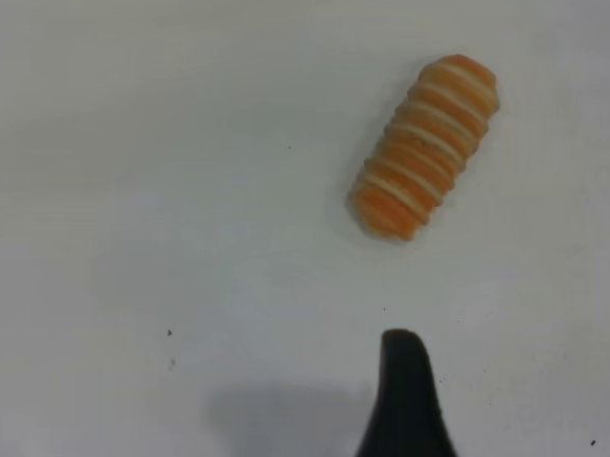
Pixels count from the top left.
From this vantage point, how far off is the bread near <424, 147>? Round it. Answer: Approximately 17 inches
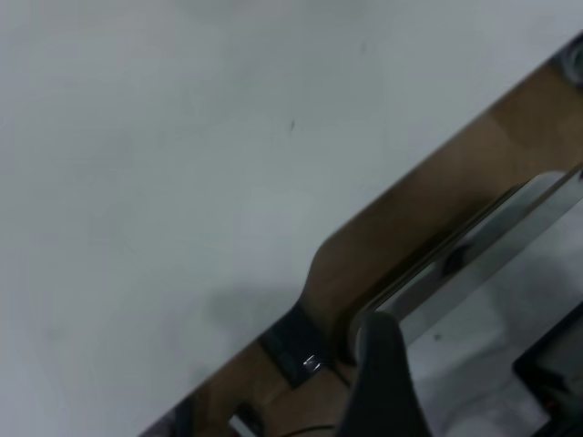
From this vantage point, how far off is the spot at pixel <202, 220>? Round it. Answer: Approximately 17 inches
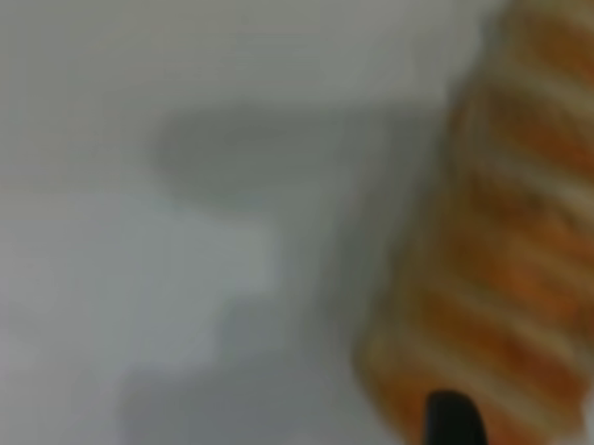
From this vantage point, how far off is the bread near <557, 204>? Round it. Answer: Approximately 7 inches
